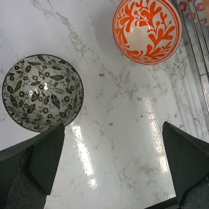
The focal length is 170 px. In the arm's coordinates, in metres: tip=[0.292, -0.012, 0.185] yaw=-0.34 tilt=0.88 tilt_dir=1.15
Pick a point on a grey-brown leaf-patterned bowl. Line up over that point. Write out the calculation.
Grey-brown leaf-patterned bowl: at (42, 92)
Going straight down, the gripper lands at: (104, 115)
Gap right in the image ≈ -0.108 m
Gap up in the image ≈ 0.041 m
Image right, in the arm's axes = (cos(yaw), sin(yaw)) = (cos(-0.34), sin(-0.34)) = (0.943, -0.333)
Image up, in the arm's axes = (-sin(yaw), cos(yaw)) = (0.333, 0.943)
Move = gap right × image right + gap up × image up = -0.108 × (0.943, -0.333) + 0.041 × (0.333, 0.943) = (-0.088, 0.075) m
New position = tip + move = (0.292, -0.012) + (-0.088, 0.075) = (0.204, 0.063) m
Length of the move = √((-0.088)² + 0.075²) = 0.116 m
Lined up already (within 0.02 m)? 0.116 ≥ 0.02, so no
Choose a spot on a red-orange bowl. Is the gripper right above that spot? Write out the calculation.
Red-orange bowl: at (147, 30)
Going straight down, the gripper lands at: (104, 115)
Gap right in the image ≈ 0.079 m
Gap up in the image ≈ 0.155 m
Image right, in the arm's axes = (cos(yaw), sin(yaw)) = (cos(-0.34), sin(-0.34)) = (0.943, -0.333)
Image up, in the arm's axes = (-sin(yaw), cos(yaw)) = (0.333, 0.943)
Move = gap right × image right + gap up × image up = 0.079 × (0.943, -0.333) + 0.155 × (0.333, 0.943) = (0.126, 0.120) m
New position = tip + move = (0.292, -0.012) + (0.126, 0.120) = (0.418, 0.108) m
Length of the move = √(0.126² + 0.120²) = 0.174 m
Lined up (within 0.02 m)? 0.174 ≥ 0.02, so no
